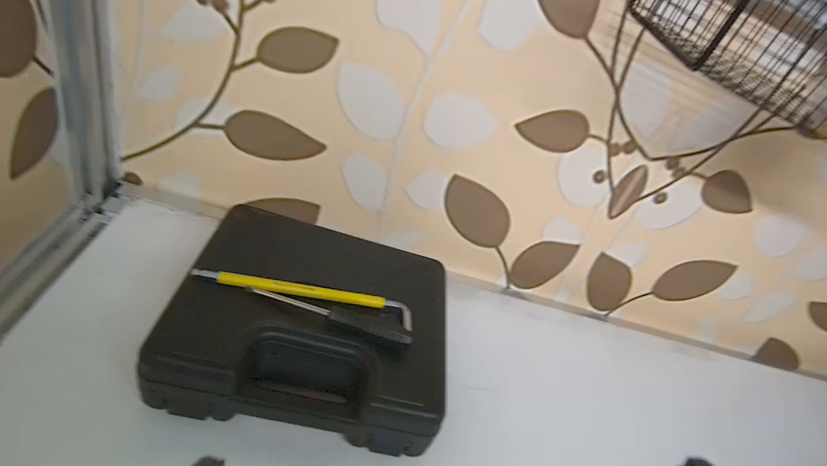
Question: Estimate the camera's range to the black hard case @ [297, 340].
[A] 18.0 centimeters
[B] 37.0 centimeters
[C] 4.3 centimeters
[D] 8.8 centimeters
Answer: B

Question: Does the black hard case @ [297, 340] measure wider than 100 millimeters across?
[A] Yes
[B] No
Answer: A

